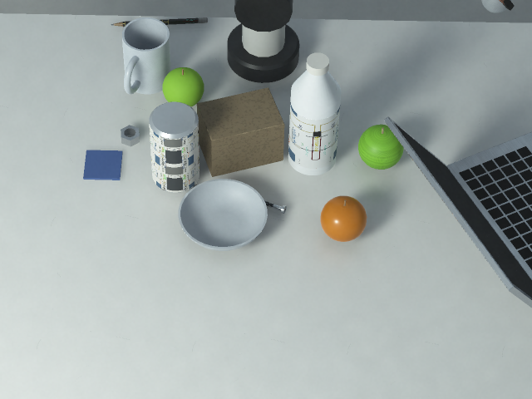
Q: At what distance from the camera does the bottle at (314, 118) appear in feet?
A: 7.1
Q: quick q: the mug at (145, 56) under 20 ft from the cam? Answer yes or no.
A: yes
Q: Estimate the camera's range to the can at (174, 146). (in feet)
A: 7.1
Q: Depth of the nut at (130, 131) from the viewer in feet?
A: 7.5
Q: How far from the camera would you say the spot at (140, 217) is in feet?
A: 7.3
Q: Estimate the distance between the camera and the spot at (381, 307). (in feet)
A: 7.0
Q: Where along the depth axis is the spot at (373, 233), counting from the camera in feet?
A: 7.2
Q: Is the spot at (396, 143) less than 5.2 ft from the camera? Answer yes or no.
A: no
